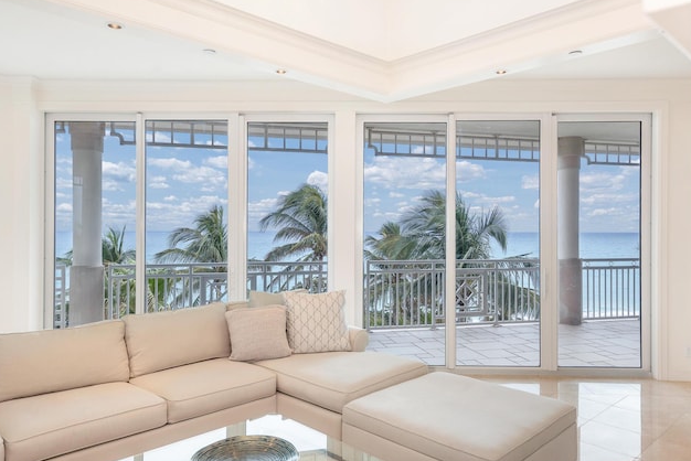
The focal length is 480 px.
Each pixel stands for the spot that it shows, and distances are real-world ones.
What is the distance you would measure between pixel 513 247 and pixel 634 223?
114cm

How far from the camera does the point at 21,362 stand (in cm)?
263

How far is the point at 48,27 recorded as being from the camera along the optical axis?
3342 millimetres

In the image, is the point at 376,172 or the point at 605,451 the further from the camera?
the point at 376,172

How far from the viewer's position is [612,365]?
4.45 m

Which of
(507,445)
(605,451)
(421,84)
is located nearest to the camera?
(507,445)

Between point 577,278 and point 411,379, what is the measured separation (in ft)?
7.63

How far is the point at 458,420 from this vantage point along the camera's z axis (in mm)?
2348

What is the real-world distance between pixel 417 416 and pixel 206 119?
3415 mm

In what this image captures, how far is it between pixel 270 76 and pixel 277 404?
2838 mm

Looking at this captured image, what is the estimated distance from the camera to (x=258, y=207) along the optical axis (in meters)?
4.62

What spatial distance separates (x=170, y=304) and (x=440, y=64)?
330cm

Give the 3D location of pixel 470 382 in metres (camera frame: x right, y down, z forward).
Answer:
(0.76, 0.91, 2.88)

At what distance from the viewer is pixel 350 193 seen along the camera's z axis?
14.7ft

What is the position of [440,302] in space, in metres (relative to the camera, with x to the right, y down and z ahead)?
(0.92, 0.69, 4.60)

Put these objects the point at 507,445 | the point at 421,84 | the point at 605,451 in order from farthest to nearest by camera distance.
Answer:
the point at 421,84
the point at 605,451
the point at 507,445

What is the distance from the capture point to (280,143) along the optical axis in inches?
182

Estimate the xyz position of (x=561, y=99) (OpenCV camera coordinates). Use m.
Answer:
(1.99, -1.20, 4.40)

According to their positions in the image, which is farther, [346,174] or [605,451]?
[346,174]

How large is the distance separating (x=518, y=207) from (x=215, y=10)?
3.11 meters

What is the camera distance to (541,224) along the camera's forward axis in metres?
4.47

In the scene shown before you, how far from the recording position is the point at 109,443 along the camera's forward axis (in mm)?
2450

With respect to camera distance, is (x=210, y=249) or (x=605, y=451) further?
(x=210, y=249)
